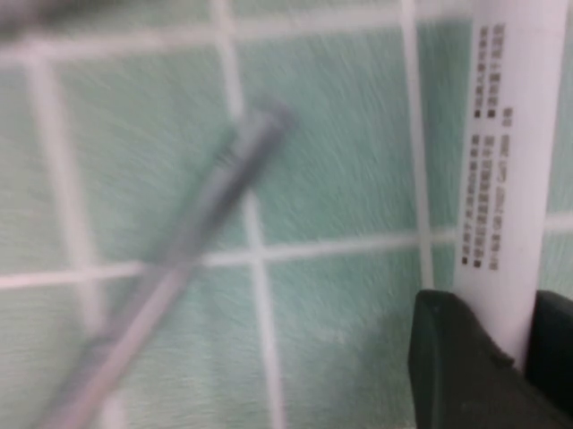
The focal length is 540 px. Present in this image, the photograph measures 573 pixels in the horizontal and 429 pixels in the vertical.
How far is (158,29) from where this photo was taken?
0.373ft

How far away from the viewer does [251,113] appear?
0.382 feet

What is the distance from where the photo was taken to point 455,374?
78mm

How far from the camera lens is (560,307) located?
10.6cm

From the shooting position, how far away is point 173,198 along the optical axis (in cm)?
11.9

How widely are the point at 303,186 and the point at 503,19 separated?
0.163 ft

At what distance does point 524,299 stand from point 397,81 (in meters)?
0.05

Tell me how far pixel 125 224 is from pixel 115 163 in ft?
0.04

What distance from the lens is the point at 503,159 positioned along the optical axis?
101 mm

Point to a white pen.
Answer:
(506,179)

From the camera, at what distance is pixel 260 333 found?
12.4cm

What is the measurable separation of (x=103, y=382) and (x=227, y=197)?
0.05 metres

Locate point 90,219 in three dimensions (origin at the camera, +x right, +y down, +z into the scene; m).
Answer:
(-0.042, -0.001, 0.120)

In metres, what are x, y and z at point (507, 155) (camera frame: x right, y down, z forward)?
(0.042, -0.012, 0.101)

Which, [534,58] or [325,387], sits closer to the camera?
[534,58]

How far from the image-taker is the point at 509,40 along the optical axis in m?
0.10
